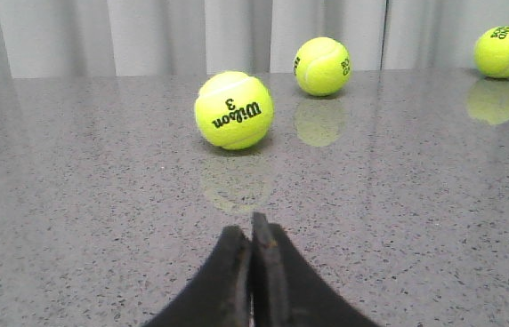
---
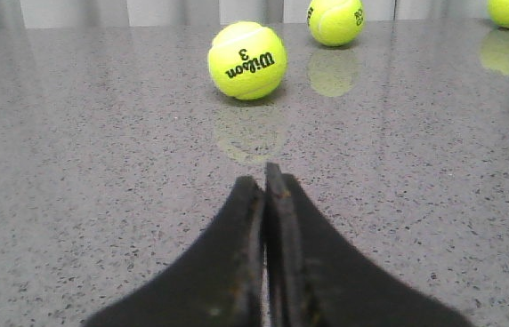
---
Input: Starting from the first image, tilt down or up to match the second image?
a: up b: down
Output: b: down
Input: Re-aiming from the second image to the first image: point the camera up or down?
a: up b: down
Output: a: up
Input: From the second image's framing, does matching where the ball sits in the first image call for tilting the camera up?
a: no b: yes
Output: b: yes
